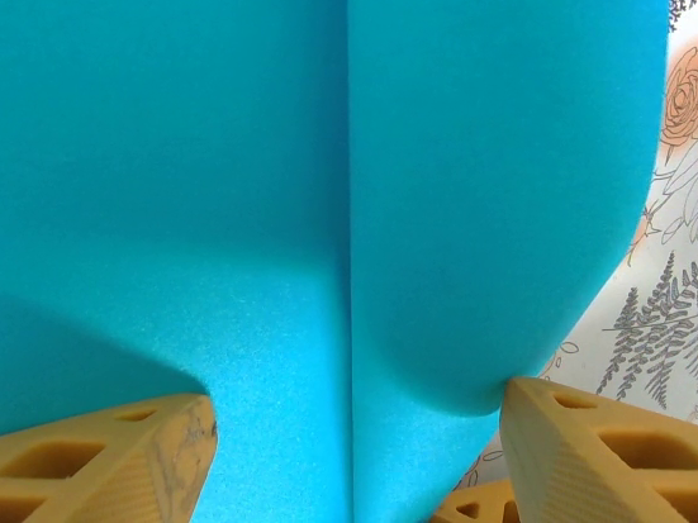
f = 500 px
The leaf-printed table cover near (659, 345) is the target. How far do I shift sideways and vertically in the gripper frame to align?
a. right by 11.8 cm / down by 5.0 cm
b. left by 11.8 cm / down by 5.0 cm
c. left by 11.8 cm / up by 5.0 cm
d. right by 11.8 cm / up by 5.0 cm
a
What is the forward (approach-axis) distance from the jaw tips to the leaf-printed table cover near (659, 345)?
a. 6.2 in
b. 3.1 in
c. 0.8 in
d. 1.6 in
b
